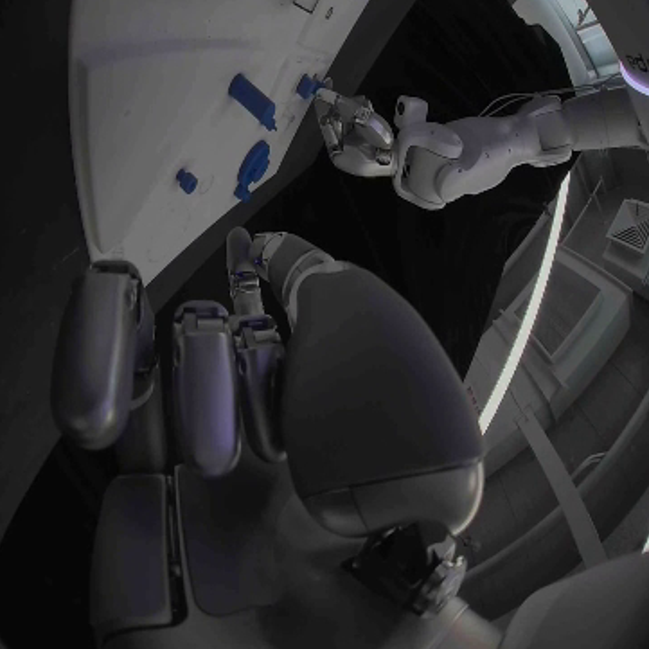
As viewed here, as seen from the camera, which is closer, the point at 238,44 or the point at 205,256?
the point at 238,44

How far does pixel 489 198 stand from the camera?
3.322ft

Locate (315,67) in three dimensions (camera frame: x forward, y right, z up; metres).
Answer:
(0.252, -0.005, 0.275)

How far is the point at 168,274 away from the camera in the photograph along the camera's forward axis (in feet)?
0.941

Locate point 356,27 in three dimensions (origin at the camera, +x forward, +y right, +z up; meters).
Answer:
(0.278, 0.067, 0.386)

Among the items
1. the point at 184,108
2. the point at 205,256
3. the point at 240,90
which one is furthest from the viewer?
the point at 205,256

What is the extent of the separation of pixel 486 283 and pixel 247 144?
127.3cm

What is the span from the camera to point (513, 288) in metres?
2.666

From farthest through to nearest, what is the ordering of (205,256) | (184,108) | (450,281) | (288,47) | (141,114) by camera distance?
(450,281)
(205,256)
(288,47)
(184,108)
(141,114)

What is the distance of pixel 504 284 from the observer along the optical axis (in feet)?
8.862

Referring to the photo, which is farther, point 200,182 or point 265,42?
point 200,182

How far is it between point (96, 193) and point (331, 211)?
30.27 inches

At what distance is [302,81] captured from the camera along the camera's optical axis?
238 mm

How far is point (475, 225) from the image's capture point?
1003mm

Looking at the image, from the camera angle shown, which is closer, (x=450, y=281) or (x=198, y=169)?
(x=198, y=169)

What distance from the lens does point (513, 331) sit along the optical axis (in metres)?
2.603

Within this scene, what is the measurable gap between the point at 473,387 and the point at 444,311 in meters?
2.008

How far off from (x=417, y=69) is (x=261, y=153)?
2.523 feet

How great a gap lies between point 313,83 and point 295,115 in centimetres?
8.9

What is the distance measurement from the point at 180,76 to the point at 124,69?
0.134 feet

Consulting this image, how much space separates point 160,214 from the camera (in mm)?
164

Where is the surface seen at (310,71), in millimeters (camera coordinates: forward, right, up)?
(244, -12, 261)

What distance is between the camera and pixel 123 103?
0.066m
